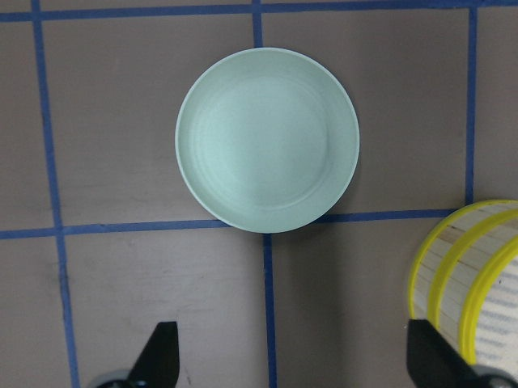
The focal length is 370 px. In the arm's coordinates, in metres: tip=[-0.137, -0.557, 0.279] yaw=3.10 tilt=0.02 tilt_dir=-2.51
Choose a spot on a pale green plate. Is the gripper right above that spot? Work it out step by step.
Pale green plate: at (267, 139)
Spot straight below the gripper: (268, 224)
Offset right in the image ≈ 0.000 m
Offset up in the image ≈ 0.097 m
Image right, in the arm's axes = (cos(yaw), sin(yaw)) = (cos(3.10), sin(3.10)) = (-0.999, 0.042)
Image up, in the arm's axes = (-sin(yaw), cos(yaw)) = (-0.042, -0.999)
Move = offset right · image right + offset up · image up = 0.000 · (-0.999, 0.042) + 0.097 · (-0.042, -0.999) = (-0.004, -0.097) m
New position = tip + move = (-0.137, -0.557) + (-0.004, -0.097) = (-0.141, -0.654) m
Length of the move = √((-0.004)² + (-0.097)²) = 0.097 m
Lined up (within 0.02 m)? 0.097 ≥ 0.02, so no
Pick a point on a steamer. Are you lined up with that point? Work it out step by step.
Steamer: at (465, 283)
Spot straight below the gripper: (268, 224)
Offset right in the image ≈ 0.182 m
Offset up in the image ≈ -0.043 m
Image right, in the arm's axes = (cos(yaw), sin(yaw)) = (cos(3.10), sin(3.10)) = (-0.999, 0.042)
Image up, in the arm's axes = (-sin(yaw), cos(yaw)) = (-0.042, -0.999)
Move = offset right · image right + offset up · image up = 0.182 · (-0.999, 0.042) + (-0.043) · (-0.042, -0.999) = (-0.180, 0.051) m
New position = tip + move = (-0.137, -0.557) + (-0.180, 0.051) = (-0.317, -0.506) m
Length of the move = √((-0.180)² + 0.051²) = 0.187 m
Lined up (within 0.02 m)? 0.187 ≥ 0.02, so no
